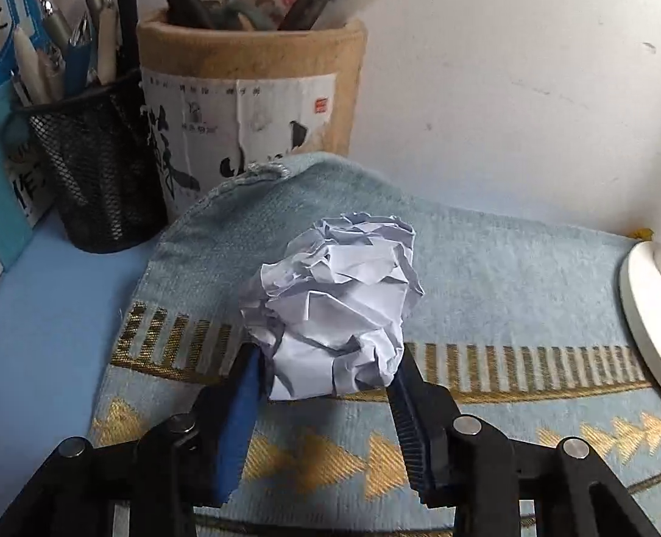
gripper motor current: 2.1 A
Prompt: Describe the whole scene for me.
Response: A black two-finger gripper is positioned around a crumpled white paper ball over a blue-grey cloth with gold stripes and triangles. Behind it are a black mesh cup with pens and a tan pot with a paper label with dark brushwork. A pale wall fills the background, and part of a round white object shows at the right edge.

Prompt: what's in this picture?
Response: A crumpled ball of white paper sits between two black gripper fingers, above a blue-grey cloth with gold patterns.

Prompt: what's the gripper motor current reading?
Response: The gripper motor current is 2.1 A.

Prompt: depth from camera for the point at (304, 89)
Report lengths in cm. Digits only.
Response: 11.9

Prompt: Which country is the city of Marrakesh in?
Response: Marrakesh is in Morocco.

